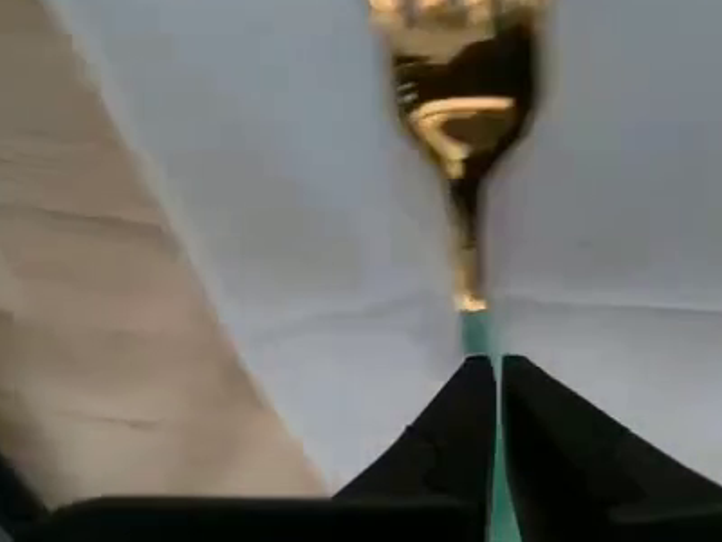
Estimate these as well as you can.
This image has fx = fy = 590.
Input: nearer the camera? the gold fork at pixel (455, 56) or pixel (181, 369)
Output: the gold fork at pixel (455, 56)
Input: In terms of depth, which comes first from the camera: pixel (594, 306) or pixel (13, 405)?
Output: pixel (594, 306)
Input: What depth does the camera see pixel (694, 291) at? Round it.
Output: 11 cm
